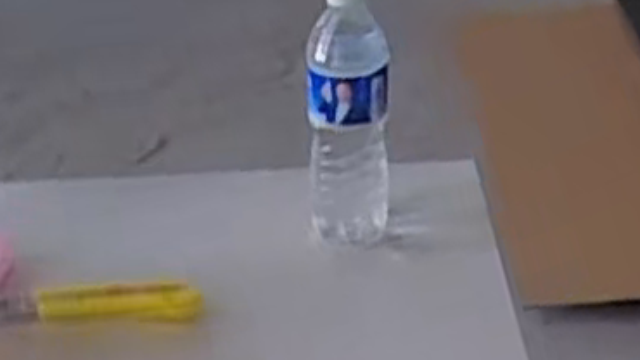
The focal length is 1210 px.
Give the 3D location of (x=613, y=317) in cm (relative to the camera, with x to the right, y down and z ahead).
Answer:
(51.5, 24.2, 214.8)

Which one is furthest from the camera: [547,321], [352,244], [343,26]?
[547,321]

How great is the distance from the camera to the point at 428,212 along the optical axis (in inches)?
41.74

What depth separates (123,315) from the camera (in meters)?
0.941

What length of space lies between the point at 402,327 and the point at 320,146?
0.162 meters

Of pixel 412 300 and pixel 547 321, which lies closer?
pixel 412 300

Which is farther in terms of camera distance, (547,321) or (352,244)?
(547,321)

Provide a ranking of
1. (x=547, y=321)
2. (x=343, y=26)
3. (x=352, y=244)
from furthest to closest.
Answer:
(x=547, y=321), (x=352, y=244), (x=343, y=26)

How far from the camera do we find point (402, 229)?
1.050 m

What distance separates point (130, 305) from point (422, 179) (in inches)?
11.28

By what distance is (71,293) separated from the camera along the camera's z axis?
95.4 centimetres

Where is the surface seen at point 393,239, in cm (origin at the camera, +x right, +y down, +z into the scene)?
(6.3, 5.1, 104.4)

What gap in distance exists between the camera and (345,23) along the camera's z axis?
94.8cm

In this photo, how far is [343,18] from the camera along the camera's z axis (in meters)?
0.941

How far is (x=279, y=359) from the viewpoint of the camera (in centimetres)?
95.0

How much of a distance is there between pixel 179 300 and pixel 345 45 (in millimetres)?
241

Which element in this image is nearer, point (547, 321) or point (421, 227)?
point (421, 227)

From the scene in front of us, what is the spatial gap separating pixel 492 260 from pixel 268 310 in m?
0.191

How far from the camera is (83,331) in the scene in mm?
934

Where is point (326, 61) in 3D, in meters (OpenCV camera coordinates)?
(0.005, -0.095, 0.974)

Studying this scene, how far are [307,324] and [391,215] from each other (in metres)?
0.135

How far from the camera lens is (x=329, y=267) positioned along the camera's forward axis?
1034 mm

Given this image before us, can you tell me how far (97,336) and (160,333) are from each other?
0.048m
